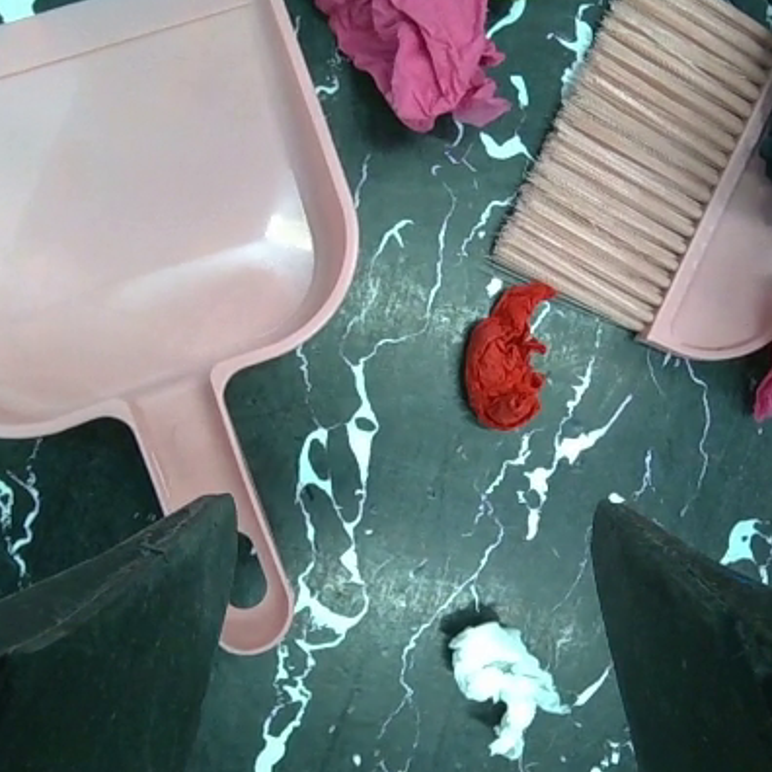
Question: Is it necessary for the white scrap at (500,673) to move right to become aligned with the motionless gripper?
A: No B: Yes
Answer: A

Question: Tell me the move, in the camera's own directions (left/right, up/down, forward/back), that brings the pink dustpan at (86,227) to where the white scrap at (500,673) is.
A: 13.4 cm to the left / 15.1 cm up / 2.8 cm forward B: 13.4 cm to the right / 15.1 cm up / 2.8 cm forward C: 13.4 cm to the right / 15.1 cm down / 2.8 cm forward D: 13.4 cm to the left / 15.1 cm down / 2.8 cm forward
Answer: C

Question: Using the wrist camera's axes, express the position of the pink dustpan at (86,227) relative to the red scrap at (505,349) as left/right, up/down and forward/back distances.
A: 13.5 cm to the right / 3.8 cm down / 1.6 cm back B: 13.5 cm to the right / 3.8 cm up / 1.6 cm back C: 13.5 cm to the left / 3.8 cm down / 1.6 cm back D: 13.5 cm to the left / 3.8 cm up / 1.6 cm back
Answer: D

